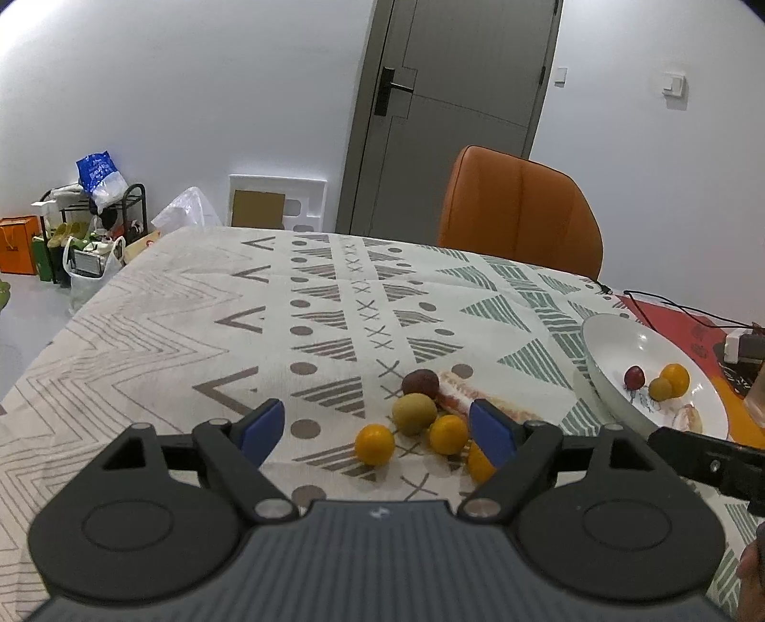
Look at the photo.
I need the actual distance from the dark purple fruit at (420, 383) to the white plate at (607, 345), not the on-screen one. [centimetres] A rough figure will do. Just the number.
24

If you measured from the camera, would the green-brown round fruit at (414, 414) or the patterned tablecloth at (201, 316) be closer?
green-brown round fruit

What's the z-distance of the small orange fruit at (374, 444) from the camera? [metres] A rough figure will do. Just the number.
0.19

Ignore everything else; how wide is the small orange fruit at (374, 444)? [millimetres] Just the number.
23

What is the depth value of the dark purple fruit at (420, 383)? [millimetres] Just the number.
239

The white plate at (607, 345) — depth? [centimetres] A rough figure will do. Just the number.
33

